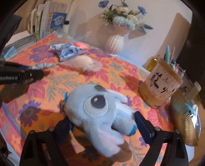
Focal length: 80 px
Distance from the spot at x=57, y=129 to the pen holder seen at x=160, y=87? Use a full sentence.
The straight-line distance between the pen holder seen at x=160, y=87 and the spot at x=57, y=129 is 0.213 meters.

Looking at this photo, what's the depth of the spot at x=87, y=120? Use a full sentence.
The estimated depth of the spot at x=87, y=120 from the camera is 0.076 meters.

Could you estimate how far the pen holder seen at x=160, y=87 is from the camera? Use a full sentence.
The estimated depth of the pen holder seen at x=160, y=87 from the camera is 0.157 meters.

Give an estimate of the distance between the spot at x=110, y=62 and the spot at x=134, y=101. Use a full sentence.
The spot at x=110, y=62 and the spot at x=134, y=101 are 0.186 meters apart.

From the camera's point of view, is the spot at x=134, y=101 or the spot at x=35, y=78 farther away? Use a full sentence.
Of the spot at x=35, y=78 and the spot at x=134, y=101, the one sitting further away is the spot at x=134, y=101.

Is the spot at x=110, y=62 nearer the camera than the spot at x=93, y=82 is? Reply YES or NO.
NO

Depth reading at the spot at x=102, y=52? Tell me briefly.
The depth of the spot at x=102, y=52 is 0.357 meters.

